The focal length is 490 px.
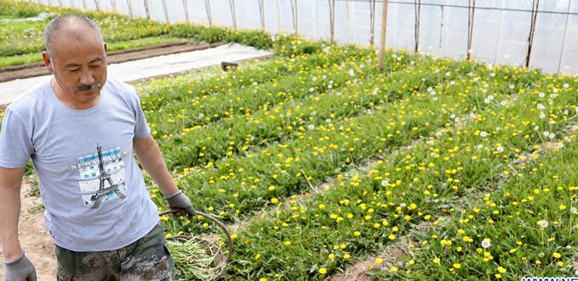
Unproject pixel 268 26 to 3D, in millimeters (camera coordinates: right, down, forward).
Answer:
(-535, -2983, 12711)

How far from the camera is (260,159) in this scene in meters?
4.77

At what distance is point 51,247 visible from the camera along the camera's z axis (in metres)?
3.85

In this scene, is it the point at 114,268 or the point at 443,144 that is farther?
the point at 443,144

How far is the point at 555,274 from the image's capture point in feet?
9.44

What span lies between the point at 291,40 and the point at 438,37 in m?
3.10

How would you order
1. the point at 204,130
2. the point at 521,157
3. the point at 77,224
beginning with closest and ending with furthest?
the point at 77,224, the point at 521,157, the point at 204,130

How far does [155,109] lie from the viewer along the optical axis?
22.1 ft

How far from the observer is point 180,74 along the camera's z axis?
29.4 feet

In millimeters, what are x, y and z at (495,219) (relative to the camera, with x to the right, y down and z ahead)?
(1492, 568, 3517)

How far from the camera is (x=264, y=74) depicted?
7886 mm

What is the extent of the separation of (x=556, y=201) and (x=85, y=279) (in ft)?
10.5

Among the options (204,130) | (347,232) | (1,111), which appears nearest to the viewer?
(347,232)

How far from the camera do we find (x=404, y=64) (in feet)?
26.6

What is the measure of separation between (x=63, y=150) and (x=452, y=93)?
5436 mm

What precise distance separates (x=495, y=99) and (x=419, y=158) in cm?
222

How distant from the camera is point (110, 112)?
197 centimetres

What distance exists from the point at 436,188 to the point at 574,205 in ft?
3.21

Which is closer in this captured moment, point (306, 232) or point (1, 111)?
point (306, 232)

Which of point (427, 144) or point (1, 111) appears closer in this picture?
point (427, 144)

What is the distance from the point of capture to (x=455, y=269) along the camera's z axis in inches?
119

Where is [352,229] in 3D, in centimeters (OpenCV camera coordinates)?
(46, 63, 348)

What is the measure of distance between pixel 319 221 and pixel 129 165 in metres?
1.86
